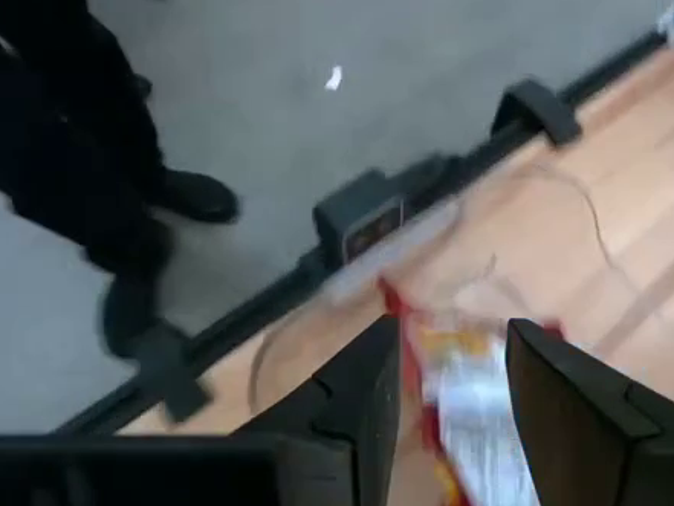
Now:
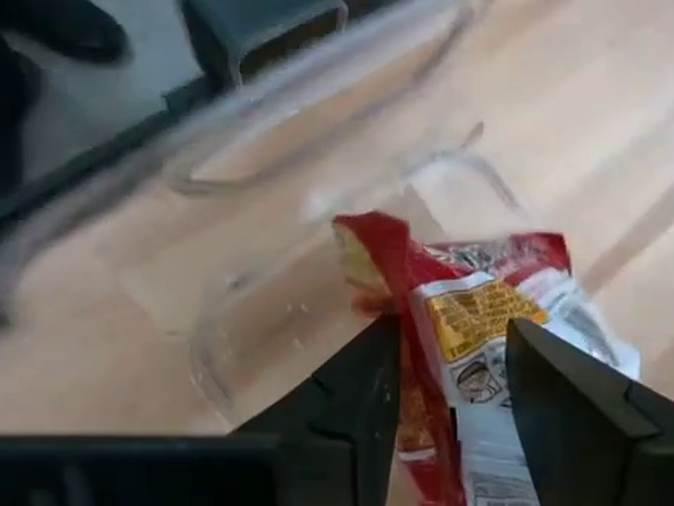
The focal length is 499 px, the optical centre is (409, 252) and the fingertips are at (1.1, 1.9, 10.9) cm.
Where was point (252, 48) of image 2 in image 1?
[353, 231]
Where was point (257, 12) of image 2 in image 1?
[357, 211]
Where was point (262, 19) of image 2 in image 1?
[359, 214]
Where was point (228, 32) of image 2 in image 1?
[340, 224]
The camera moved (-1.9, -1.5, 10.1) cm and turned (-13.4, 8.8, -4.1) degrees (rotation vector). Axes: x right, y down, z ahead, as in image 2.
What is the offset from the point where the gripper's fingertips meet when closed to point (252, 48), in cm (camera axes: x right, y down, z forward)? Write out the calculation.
Same point in image 1: (353, 231)
Lens distortion: small
Corrected for the turn = (353, 231) rotated by (13.4, -8.8, 4.1) degrees = (275, 101)
Shift in y = 101 − 48 = 53 px
Pixels from centre = 101 − 252 = -151 px
Depth = (focal length × move down − pixels from centre × move ahead) ÷ shift = (499 × (-1.5) − (-151) × 10.1) ÷ 53 = (-748.5 − (-1525.1)) ÷ 53 = 776.6 ÷ 53 = 14.7 cm
Right of the camera = (x − centre x) × depth ÷ focal length = (252 − 409) × 14.7 ÷ 499 = -4.6 cm
Down from the camera = (y − centre y) × depth ÷ focal length = (48 − 252) × 14.7 ÷ 499 = -6.0 cm
From the fingertips = (right, down, depth) − fingertips = (-4.6, -6.0, 14.7) − (1.1, 1.9, 10.9) = (-5.7, -7.9, 3.8) cm
Between the fingers? no
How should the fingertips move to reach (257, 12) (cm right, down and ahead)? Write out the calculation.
Same point in image 1: (357, 211)
Lens distortion: small
Corrected for the turn = (357, 211) rotated by (13.4, -8.8, 4.1) degrees = (280, 79)
Shift in y = 79 − 12 = 67 px
Pixels from centre = 79 − 252 = -173 px
Depth = (focal length × move down − pixels from centre × move ahead) ÷ shift = (499 × (-1.5) − (-173) × 10.1) ÷ 67 = (-748.5 − (-1747.3)) ÷ 67 = 998.8 ÷ 67 = 14.9 cm
Right of the camera = (x − centre x) × depth ÷ focal length = (257 − 409) × 14.9 ÷ 499 = -4.5 cm
Down from the camera = (y − centre y) × depth ÷ focal length = (12 − 252) × 14.9 ÷ 499 = -7.2 cm
From the fingertips = (right, down, depth) − fingertips = (-4.5, -7.2, 14.9) − (1.1, 1.9, 10.9) = (-5.6, -9.1, 4.0) cm
Between the fingers? no
